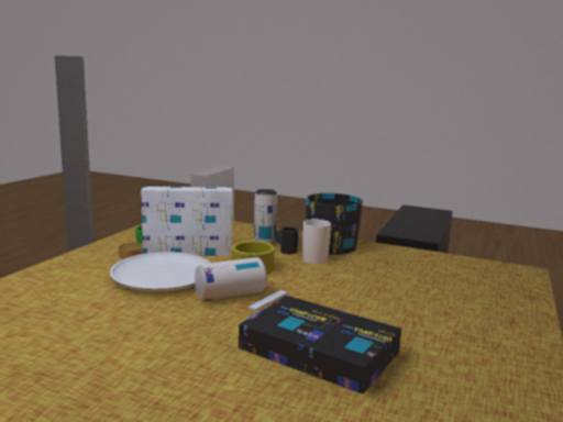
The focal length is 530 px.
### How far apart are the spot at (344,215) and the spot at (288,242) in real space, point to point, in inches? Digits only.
5.6

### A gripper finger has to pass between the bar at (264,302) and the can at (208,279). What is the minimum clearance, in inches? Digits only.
0.7

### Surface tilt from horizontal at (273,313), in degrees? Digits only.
0

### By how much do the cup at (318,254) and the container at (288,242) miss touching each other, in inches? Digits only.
1.0

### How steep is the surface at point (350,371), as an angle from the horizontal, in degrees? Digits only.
90

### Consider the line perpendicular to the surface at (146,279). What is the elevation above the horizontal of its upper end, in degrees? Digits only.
90

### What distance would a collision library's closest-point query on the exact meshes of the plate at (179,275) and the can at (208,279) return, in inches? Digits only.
0.3

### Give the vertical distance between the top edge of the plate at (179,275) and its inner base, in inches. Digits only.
0.6

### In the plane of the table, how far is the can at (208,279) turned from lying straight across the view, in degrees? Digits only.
26

